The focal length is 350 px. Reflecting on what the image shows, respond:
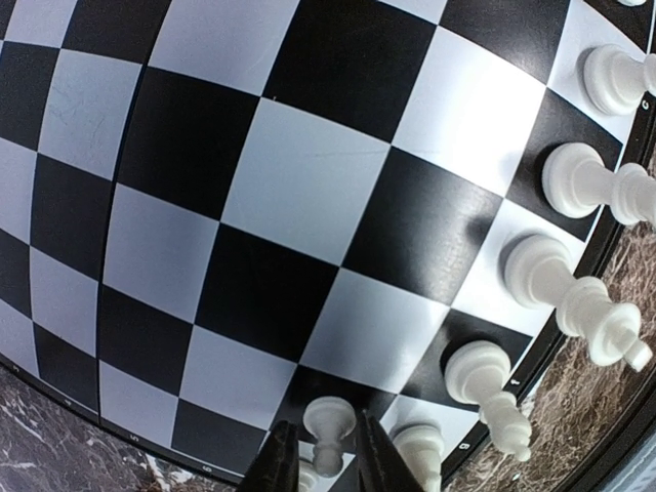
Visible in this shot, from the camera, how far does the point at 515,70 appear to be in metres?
0.069

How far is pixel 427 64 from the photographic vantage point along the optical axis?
7.0 centimetres

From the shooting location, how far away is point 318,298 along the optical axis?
0.089 metres

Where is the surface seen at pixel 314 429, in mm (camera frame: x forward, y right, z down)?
(94, -1, 54)

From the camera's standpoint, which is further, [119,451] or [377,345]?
[119,451]

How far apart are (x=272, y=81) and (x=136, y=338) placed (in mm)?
84

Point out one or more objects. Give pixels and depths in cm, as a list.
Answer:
- pawn (330, 427): 9.1 cm

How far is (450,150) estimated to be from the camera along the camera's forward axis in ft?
0.249

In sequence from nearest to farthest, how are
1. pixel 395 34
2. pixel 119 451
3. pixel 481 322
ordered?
pixel 395 34 → pixel 481 322 → pixel 119 451

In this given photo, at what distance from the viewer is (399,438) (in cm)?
10.0

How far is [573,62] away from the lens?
0.066m

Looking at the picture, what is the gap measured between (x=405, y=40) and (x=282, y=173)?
1.67 inches

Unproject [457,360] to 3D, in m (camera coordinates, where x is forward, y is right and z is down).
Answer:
(0.088, 0.038, 0.031)

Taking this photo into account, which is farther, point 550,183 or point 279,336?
point 279,336

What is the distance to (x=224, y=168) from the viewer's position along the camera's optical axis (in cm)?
8.0

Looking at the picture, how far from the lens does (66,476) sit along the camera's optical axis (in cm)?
16.1

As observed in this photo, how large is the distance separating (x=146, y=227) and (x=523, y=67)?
0.342 ft

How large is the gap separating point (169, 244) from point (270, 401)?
5.5cm
